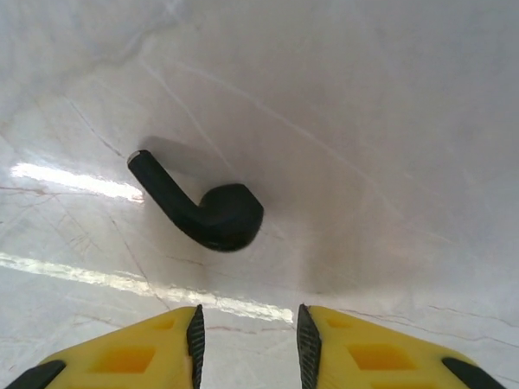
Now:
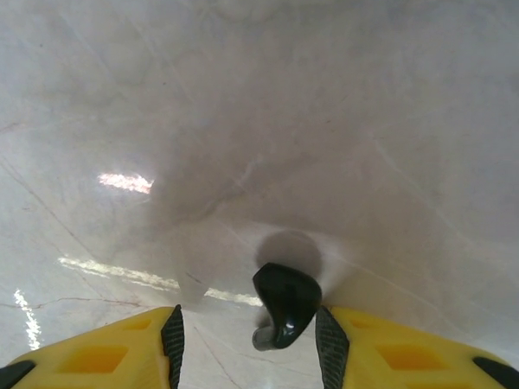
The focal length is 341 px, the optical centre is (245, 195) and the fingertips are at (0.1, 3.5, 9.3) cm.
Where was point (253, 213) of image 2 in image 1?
[187, 54]
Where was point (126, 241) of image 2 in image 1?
[28, 95]
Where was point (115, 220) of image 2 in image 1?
[13, 62]
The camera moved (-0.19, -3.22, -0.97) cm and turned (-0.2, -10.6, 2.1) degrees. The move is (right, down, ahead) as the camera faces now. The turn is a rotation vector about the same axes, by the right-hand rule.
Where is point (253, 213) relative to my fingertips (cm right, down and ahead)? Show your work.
Match in image 1: (187, 54)
Lens distortion: small
Without the rotation = (187, 54) rotated by (0.2, 10.6, -2.1) degrees = (246, 56)
Shift in y = 56 − 213 = -157 px
Pixels from centre = 56 − 195 = -139 px
Depth = (focal length × move down − pixels from centre × move ahead) ÷ shift = (341 × (-3.22) − (-139) × (-0.97)) ÷ (-157) = (-1098.02 − 134.83) ÷ (-157) = -1232.85 ÷ (-157) = 7.9 cm
Right of the camera = (x − centre x) × depth ÷ focal length = (253 − 245) × 7.9 ÷ 341 = 0.2 cm
Down from the camera = (y − centre y) × depth ÷ focal length = (213 − 195) × 7.9 ÷ 341 = 0.4 cm
Offset = (right, down, depth) − fingertips = (0.2, 0.4, 7.9) − (0.1, 3.5, 9.3) = (0.1, -3.1, -1.4) cm
Between the fingers? no
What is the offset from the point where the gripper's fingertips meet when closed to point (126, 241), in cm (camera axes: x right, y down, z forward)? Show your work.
Match in image 1: (28, 95)
Lens distortion: small
Without the rotation = (28, 95) rotated by (0.2, 10.6, -2.1) degrees = (105, 109)
Shift in y = 109 − 241 = -132 px
Pixels from centre = 109 − 195 = -86 px
Depth = (focal length × move down − pixels from centre × move ahead) ÷ shift = (341 × (-3.22) − (-86) × (-0.97)) ÷ (-132) = (-1098.02 − 83.42) ÷ (-132) = -1181.44 ÷ (-132) = 9.0 cm
Right of the camera = (x − centre x) × depth ÷ focal length = (126 − 245) × 9.0 ÷ 341 = -3.1 cm
Down from the camera = (y − centre y) × depth ÷ focal length = (241 − 195) × 9.0 ÷ 341 = 1.2 cm
Offset = (right, down, depth) − fingertips = (-3.1, 1.2, 9.0) − (0.1, 3.5, 9.3) = (-3.2, -2.3, -0.3) cm
Between the fingers? no
